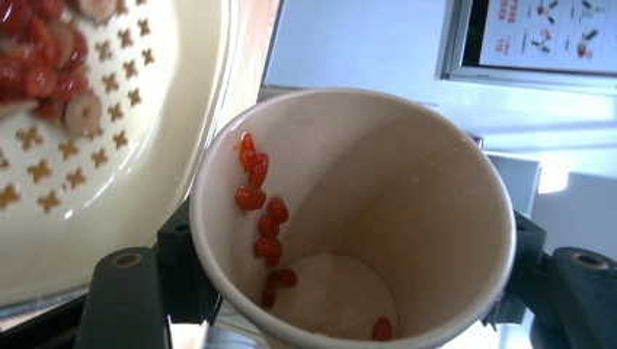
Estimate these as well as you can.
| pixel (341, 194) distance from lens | 0.13 m |
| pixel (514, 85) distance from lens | 1.30 m |
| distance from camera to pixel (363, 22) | 1.49 m |
